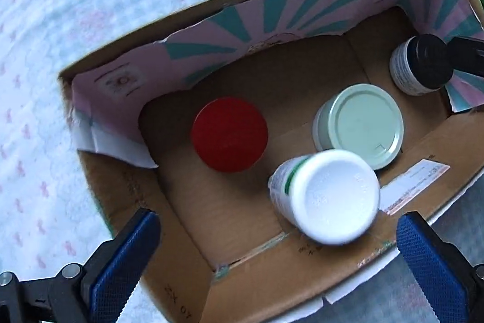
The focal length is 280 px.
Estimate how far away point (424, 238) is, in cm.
8.6
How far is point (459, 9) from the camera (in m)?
0.20
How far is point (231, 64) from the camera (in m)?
0.23
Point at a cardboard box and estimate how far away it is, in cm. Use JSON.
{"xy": [229, 266], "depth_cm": 21.0}
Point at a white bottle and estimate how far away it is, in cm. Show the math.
Position in the image: (328, 194)
Opposite edges: (297, 227), (359, 157)
Size in the image = sqrt((359 - 297)**2 + (227 - 157)**2) = 94 px
Physical size ~ 4.7 cm
Distance = focal length * physical size / size in the image = 280 * 4.7 / 94 = 14.0 cm
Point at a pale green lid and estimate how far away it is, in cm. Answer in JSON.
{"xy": [364, 120], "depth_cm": 21.5}
